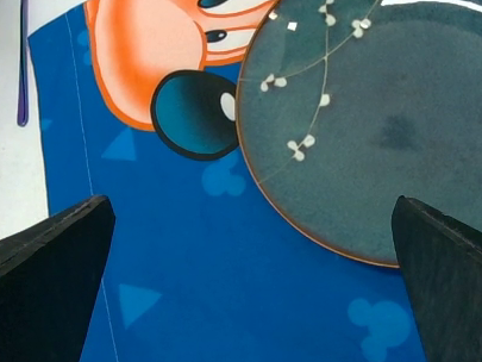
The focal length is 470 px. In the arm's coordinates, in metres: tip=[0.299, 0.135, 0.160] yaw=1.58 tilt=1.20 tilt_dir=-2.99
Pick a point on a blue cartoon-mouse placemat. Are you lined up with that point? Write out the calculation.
Blue cartoon-mouse placemat: at (231, 320)
Where the gripper would land if it went straight down: (337, 245)
Offset right in the picture ≈ -0.076 m
Offset up in the picture ≈ -0.042 m
Picture right, in the arm's axes = (cos(yaw), sin(yaw)) = (cos(1.58), sin(1.58)) = (-0.009, 1.000)
Picture up, in the arm's axes = (-sin(yaw), cos(yaw)) = (-1.000, -0.009)
Move = offset right × picture right + offset up × picture up = -0.076 × (-0.009, 1.000) + (-0.042) × (-1.000, -0.009) = (0.043, -0.076) m
Target = tip + move = (0.299, 0.135) + (0.043, -0.076) = (0.342, 0.059) m
Distance to move = √(0.043² + (-0.076)²) = 0.087 m
Lined up (within 0.02 m)? 0.087 ≥ 0.02, so no
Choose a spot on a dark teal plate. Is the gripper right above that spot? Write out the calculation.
Dark teal plate: at (461, 94)
Where the gripper would land if it went straight down: (337, 245)
Offset right in the picture ≈ 0.076 m
Offset up in the picture ≈ 0.086 m
Picture right, in the arm's axes = (cos(yaw), sin(yaw)) = (cos(1.58), sin(1.58)) = (-0.009, 1.000)
Picture up, in the arm's axes = (-sin(yaw), cos(yaw)) = (-1.000, -0.009)
Move = offset right × picture right + offset up × picture up = 0.076 × (-0.009, 1.000) + 0.086 × (-1.000, -0.009) = (-0.087, 0.075) m
Target = tip + move = (0.299, 0.135) + (-0.087, 0.075) = (0.212, 0.210) m
Distance to move = √((-0.087)² + 0.075²) = 0.115 m
Lined up (within 0.02 m)? 0.115 ≥ 0.02, so no
